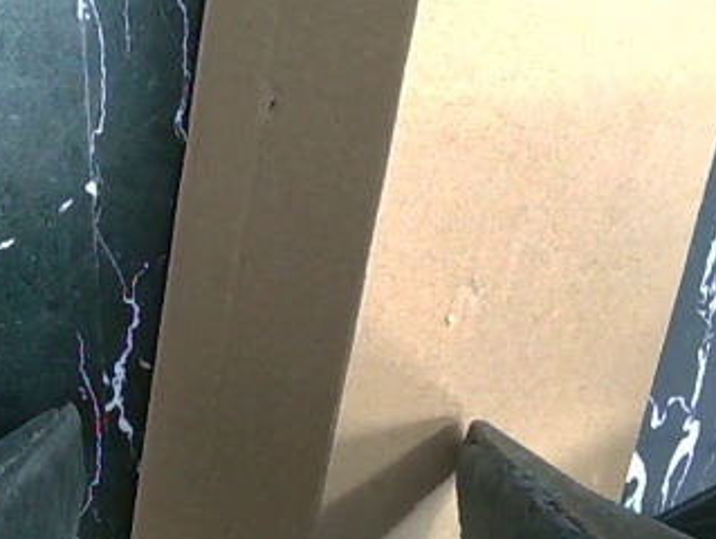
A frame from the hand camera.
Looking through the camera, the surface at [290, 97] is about 13.7 cm away.
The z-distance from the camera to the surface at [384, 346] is 13.2 cm.
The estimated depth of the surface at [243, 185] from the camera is 14.5 cm.
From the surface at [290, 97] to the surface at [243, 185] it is 1.7 cm.
